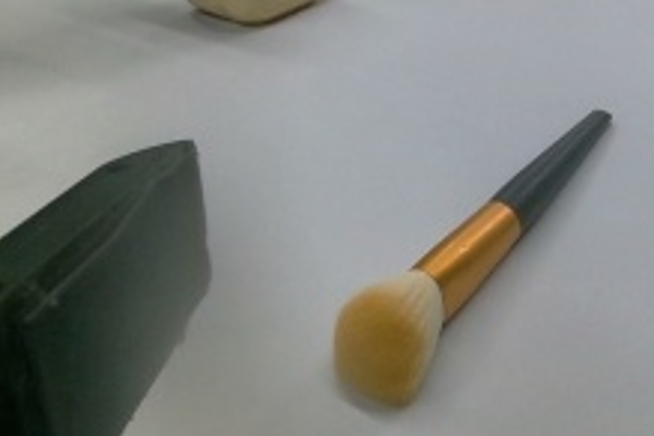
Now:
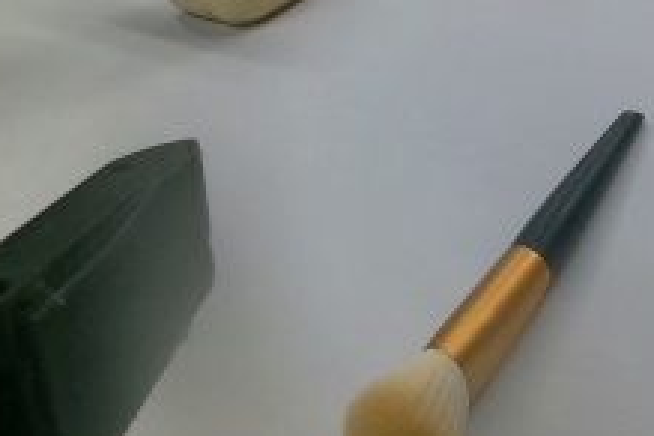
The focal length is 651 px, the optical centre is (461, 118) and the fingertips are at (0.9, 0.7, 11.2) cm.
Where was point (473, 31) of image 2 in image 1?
[464, 42]
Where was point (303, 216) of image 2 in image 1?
[299, 180]
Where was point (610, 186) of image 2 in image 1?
[580, 166]
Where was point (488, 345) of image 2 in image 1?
[462, 277]
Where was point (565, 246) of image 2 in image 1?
[536, 208]
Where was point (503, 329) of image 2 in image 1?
[476, 266]
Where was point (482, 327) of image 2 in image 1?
[459, 259]
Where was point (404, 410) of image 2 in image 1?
[389, 307]
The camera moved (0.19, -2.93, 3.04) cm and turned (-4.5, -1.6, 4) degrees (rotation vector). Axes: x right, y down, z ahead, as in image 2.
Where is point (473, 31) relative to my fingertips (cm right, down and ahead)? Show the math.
Match in image 1: (464, 42)
Lens distortion: small
With the camera's turn undone = (464, 42) rotated by (4.5, 1.6, -4) degrees = (475, -11)
Parallax in y = -11 - 31 = -42 px
Pixels from centre = -11 - 118 = -129 px
Depth = (focal length * move down - pixels from centre * move ahead) / parallax = (651 * (-2.93) - (-129) * 3.04) / (-42) = (-1907.43 - (-392.16)) / (-42) = -1515.27 / (-42) = 36.1 cm
Right of the camera = (x - centre x) * depth / focal length = (473 - 461) * 36.1 / 651 = 0.7 cm
Down from the camera = (y - centre y) * depth / focal length = (31 - 118) * 36.1 / 651 = -4.8 cm
From the fingertips = (right, down, depth) - fingertips = (0.7, -4.8, 36.1) - (0.9, 0.7, 11.2) = (-0.2, -5.5, 24.9) cm
Would closing now pinch that exact spot? no
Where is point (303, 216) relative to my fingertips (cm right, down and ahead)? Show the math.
Match in image 1: (299, 180)
Lens distortion: small
With the camera's turn undone = (299, 180) rotated by (4.5, 1.6, -4) degrees = (322, 139)
Parallax in y = 139 - 216 = -77 px
Pixels from centre = 139 - 118 = 21 px
Depth = (focal length * move down - pixels from centre * move ahead) / parallax = (651 * (-2.93) - 21 * 3.04) / (-77) = (-1907.43 - 63.84) / (-77) = -1971.27 / (-77) = 25.6 cm
Right of the camera = (x - centre x) * depth / focal length = (303 - 461) * 25.6 / 651 = -6.2 cm
Down from the camera = (y - centre y) * depth / focal length = (216 - 118) * 25.6 / 651 = 3.9 cm
From the fingertips = (right, down, depth) - fingertips = (-6.2, 3.9, 25.6) - (0.9, 0.7, 11.2) = (-7.1, 3.2, 14.4) cm
Would closing now pinch that exact spot? no
